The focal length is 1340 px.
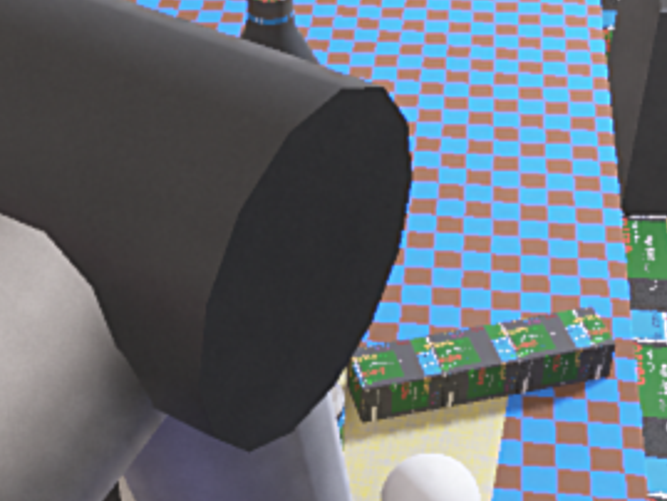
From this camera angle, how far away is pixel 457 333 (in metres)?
1.02

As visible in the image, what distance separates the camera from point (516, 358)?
996mm

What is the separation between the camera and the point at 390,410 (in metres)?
0.99

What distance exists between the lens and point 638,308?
2.42 metres

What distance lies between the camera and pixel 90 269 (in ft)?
0.92

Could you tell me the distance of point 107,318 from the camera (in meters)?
0.28

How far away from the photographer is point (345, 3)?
148.3 centimetres

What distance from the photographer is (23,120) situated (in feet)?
0.95

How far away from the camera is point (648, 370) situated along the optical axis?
229.3 cm
